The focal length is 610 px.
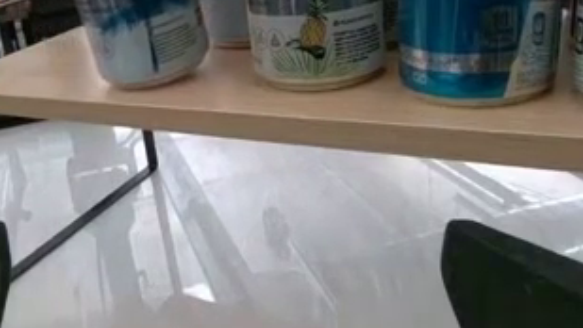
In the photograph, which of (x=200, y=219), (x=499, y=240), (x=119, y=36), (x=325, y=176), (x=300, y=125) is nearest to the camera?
(x=499, y=240)

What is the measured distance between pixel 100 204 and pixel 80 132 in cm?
18.7

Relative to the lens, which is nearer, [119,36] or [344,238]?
[119,36]

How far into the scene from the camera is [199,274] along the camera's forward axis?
16.02 inches

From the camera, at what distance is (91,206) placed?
0.496m

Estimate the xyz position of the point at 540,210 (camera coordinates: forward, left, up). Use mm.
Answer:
(455, -165, -31)

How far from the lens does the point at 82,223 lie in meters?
0.469

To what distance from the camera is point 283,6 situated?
24.6cm

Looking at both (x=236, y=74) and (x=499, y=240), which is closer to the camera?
(x=499, y=240)

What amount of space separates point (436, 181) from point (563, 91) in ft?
0.870

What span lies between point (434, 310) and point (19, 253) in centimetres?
29.5

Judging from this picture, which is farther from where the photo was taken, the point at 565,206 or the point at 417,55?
the point at 565,206

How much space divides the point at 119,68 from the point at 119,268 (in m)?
0.185

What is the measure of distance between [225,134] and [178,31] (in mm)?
64

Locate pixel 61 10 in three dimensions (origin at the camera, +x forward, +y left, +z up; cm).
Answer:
(63.5, 25.3, 17.1)

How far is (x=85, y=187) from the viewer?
1.734 ft

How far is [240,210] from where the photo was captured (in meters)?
0.477

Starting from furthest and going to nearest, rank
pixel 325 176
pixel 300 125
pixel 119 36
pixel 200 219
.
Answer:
pixel 325 176
pixel 200 219
pixel 119 36
pixel 300 125

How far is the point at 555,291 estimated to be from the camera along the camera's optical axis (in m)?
0.088

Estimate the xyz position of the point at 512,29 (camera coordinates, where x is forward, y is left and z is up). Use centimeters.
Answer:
(21.8, -7.1, 4.5)

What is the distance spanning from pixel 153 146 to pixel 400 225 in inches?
9.71

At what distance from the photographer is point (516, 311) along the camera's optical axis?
3.77 inches

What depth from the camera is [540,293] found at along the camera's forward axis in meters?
0.091
